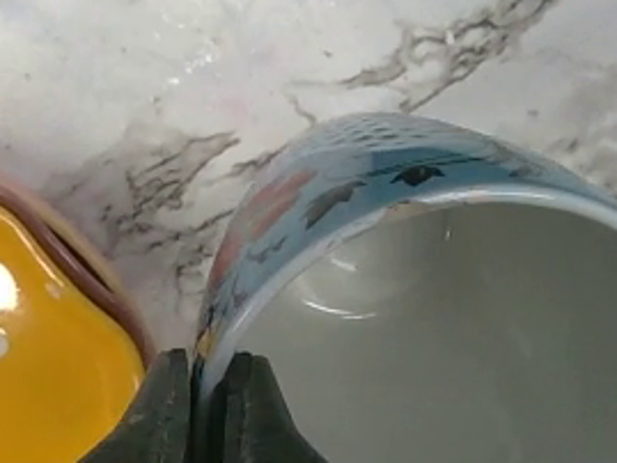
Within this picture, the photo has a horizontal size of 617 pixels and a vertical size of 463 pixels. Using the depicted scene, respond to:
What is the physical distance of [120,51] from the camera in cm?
29.3

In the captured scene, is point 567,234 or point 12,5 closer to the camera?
point 567,234

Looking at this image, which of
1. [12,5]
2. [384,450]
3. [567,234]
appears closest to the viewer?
[567,234]

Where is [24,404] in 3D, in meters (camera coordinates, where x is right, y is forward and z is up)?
(-0.083, 0.256, -0.050)

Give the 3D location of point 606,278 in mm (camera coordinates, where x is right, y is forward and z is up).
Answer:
(53, 162, -8)

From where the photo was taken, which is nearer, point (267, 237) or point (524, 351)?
point (267, 237)

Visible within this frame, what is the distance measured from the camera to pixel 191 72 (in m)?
0.297

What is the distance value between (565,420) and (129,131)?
177mm

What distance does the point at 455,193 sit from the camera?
0.126 m

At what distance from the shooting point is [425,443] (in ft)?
0.630

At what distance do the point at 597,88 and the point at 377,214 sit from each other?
0.216 m

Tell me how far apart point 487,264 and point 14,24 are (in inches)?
6.90

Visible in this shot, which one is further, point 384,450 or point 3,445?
point 3,445

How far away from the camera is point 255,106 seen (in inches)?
11.88

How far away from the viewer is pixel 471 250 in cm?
20.7

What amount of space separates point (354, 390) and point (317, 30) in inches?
5.59

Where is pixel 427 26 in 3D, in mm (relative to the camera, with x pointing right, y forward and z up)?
(40, 306, 69)

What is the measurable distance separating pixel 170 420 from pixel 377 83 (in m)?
0.212

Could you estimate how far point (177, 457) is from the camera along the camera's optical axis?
0.099 meters

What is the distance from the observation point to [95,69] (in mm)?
293

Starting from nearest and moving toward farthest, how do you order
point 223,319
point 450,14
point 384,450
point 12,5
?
point 223,319
point 384,450
point 12,5
point 450,14

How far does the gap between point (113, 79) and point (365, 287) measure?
0.126 meters

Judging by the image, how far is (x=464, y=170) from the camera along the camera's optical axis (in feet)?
0.445
